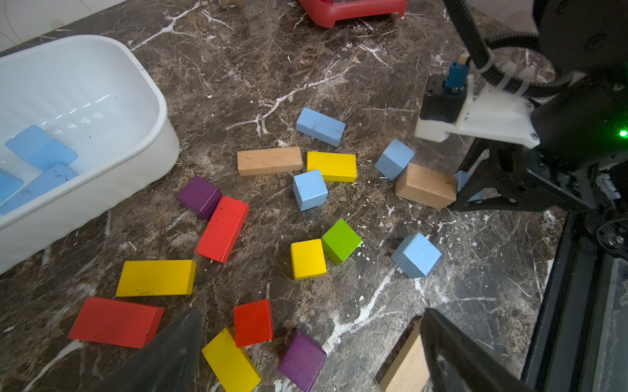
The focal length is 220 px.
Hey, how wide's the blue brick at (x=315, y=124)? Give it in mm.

32mm.

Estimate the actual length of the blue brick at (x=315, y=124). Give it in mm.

60mm.

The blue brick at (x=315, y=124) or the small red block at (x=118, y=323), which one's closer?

The small red block.

